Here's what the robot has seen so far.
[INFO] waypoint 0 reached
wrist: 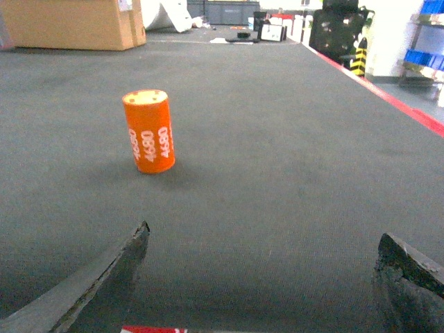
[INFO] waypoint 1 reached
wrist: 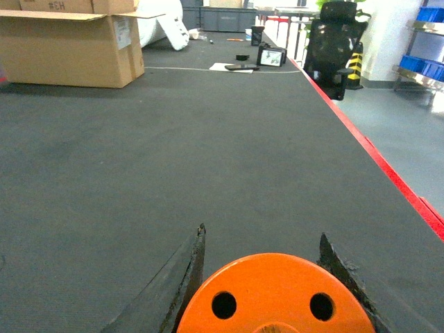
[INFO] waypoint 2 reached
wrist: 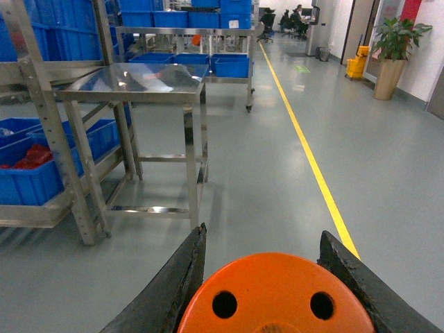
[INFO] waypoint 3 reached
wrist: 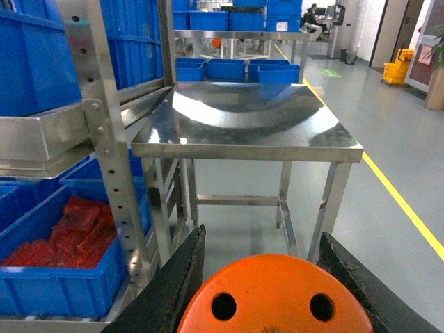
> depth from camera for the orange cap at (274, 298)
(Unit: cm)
About 6.2 centimeters
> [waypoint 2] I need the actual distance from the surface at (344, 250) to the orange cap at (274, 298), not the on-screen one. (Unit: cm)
About 3.2 centimeters
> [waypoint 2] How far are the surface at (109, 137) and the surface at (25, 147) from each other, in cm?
About 46.6 centimeters
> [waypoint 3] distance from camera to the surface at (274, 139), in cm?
About 69.1 centimeters
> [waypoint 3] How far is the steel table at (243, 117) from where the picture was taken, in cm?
About 82.6 centimeters
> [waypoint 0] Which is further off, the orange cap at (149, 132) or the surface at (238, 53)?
The surface at (238, 53)
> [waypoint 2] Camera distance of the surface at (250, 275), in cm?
About 6.6 centimeters
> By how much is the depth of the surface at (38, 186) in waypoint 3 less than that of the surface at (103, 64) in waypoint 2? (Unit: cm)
41.5 centimeters
